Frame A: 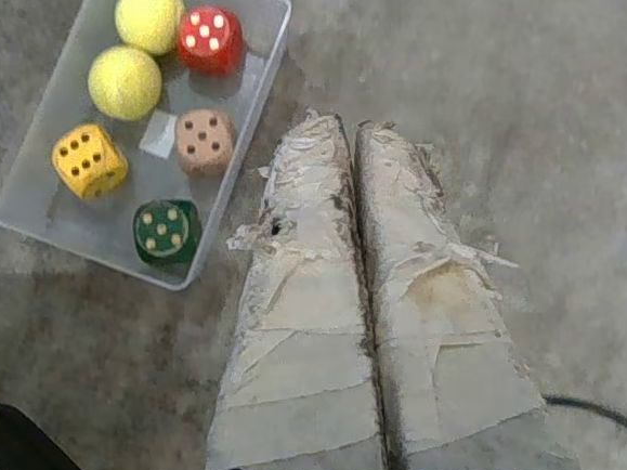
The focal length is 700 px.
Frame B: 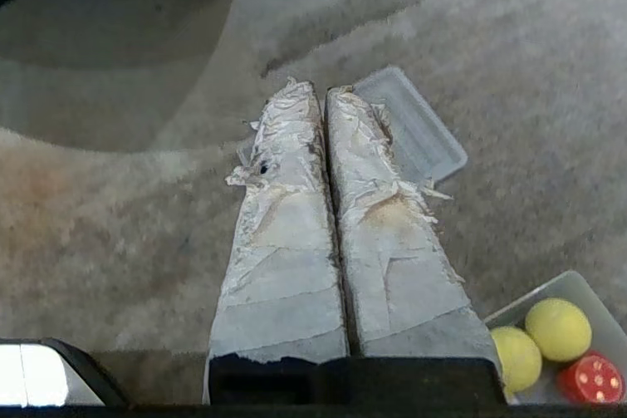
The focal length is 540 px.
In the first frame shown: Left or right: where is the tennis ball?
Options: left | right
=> left
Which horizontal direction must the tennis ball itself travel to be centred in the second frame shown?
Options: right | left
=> left
